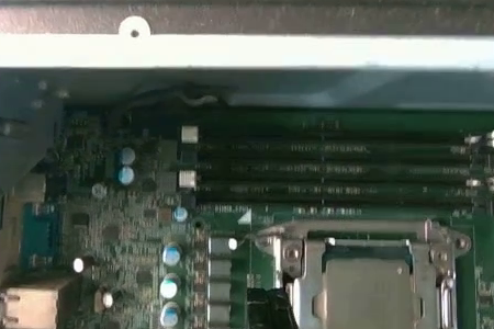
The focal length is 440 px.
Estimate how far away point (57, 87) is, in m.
0.166
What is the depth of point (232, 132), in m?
0.216
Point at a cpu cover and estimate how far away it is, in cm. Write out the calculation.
Position in the image: (300, 284)
Opposite edges: (282, 276), (455, 294)
Span in the image = sqrt((455 - 282)**2 + (294 - 276)**2) = 174 px
Real span ~ 7.9 cm
Distance from the camera = focal length * real span / span in the image = 440 * 7.9 / 174 = 20.0 cm
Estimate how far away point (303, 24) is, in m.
0.070
